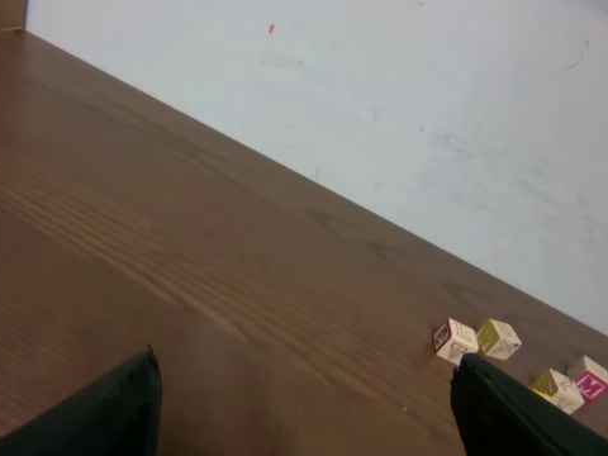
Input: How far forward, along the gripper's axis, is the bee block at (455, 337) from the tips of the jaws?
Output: 23.9 cm.
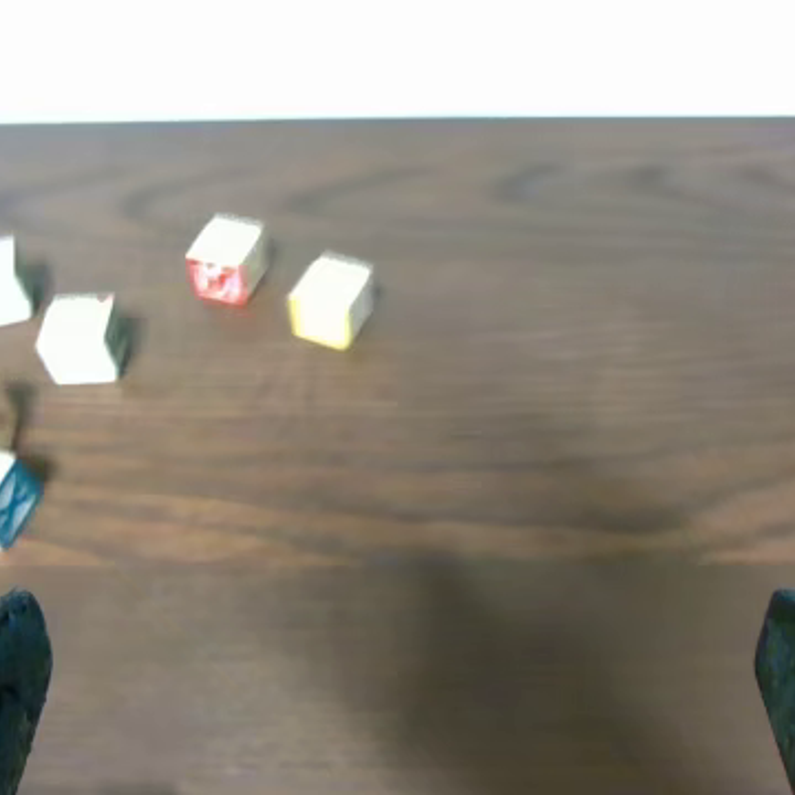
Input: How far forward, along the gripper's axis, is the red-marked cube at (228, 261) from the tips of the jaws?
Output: 29.3 cm.
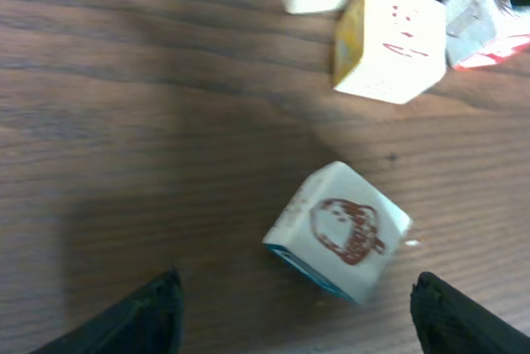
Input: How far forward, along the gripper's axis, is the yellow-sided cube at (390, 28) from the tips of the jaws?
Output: 5.4 cm.
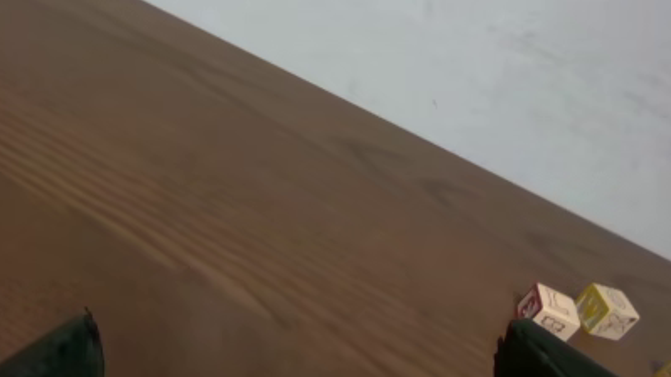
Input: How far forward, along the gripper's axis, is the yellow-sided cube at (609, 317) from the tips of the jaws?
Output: 24.9 cm.
